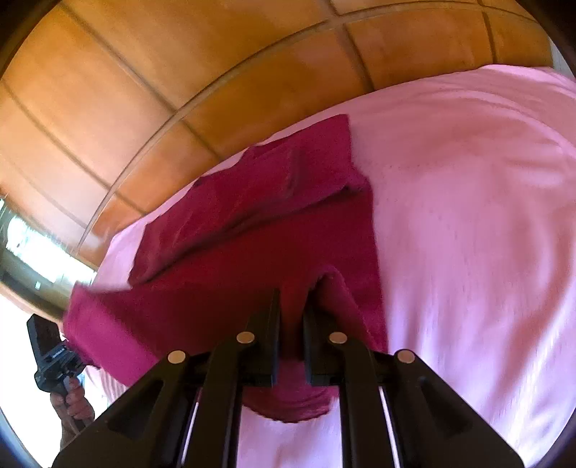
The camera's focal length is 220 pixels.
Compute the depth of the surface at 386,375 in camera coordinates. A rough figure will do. Approx. 0.06 metres
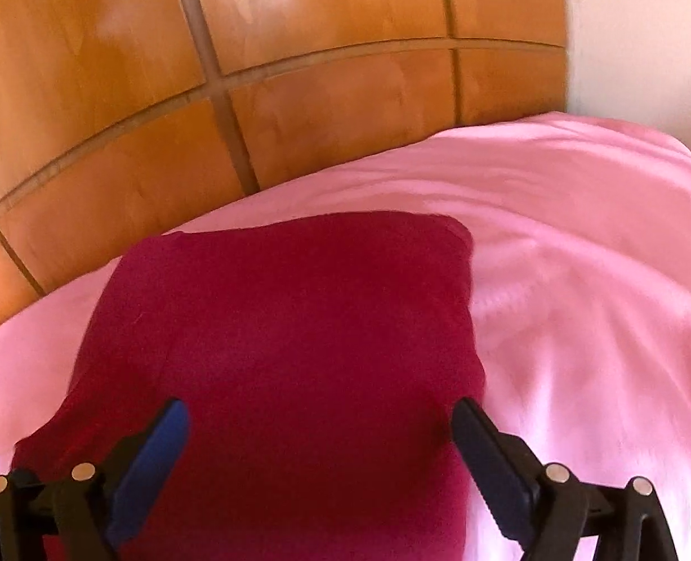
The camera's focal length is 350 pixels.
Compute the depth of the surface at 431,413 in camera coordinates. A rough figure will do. Approx. 0.12 metres
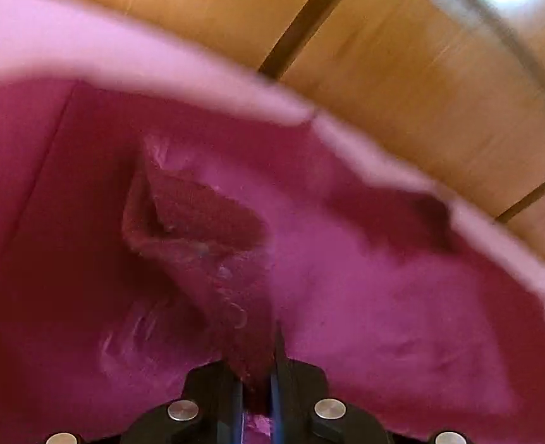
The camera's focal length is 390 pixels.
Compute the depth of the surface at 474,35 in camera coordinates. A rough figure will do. Approx. 0.28 metres
